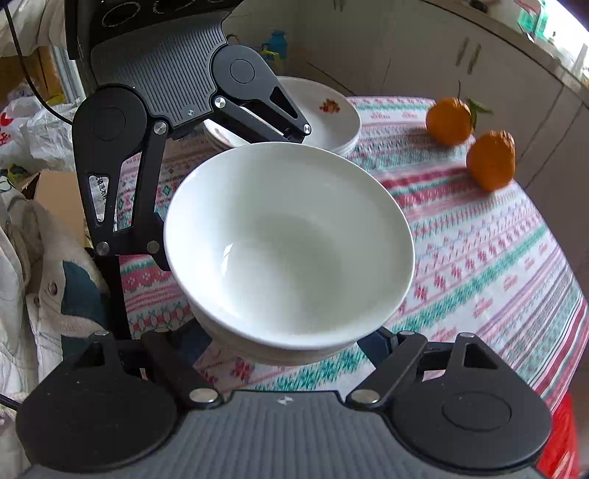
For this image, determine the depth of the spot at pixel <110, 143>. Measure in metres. 0.107
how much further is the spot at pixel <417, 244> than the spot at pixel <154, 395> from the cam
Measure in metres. 0.208
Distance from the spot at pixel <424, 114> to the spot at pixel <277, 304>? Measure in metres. 0.477
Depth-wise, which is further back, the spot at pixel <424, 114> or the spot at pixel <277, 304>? spot at pixel <424, 114>
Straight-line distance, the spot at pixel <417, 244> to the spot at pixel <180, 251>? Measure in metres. 0.240
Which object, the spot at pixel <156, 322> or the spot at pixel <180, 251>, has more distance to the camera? spot at pixel <156, 322>
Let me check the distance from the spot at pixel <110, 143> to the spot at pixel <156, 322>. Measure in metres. 0.140
